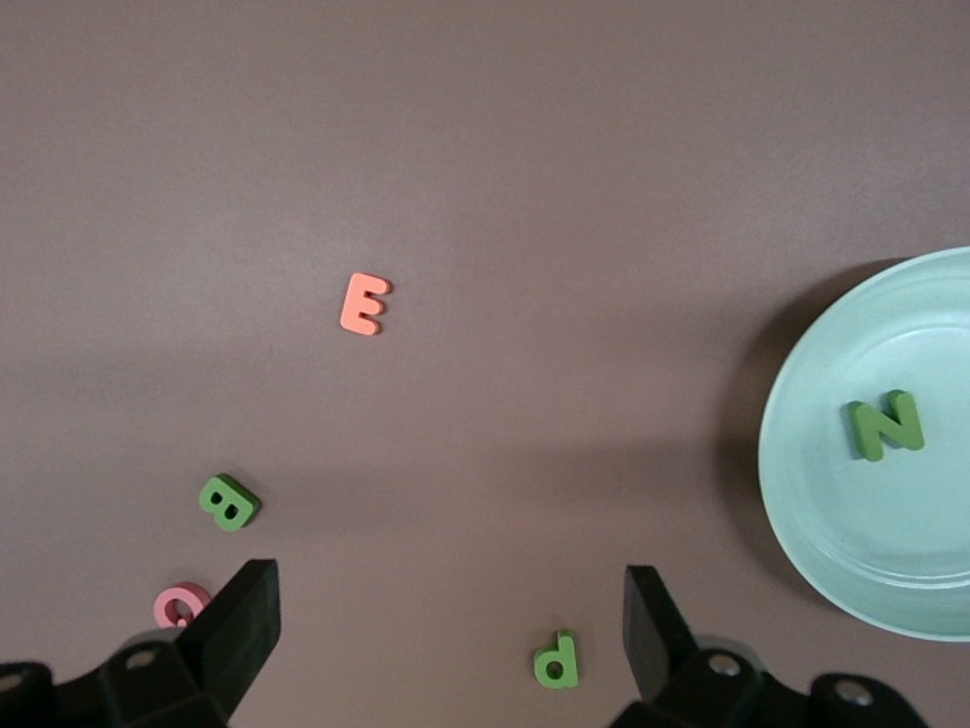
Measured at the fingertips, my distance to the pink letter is 0.281 m.
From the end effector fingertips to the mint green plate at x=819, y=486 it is 0.239 m.
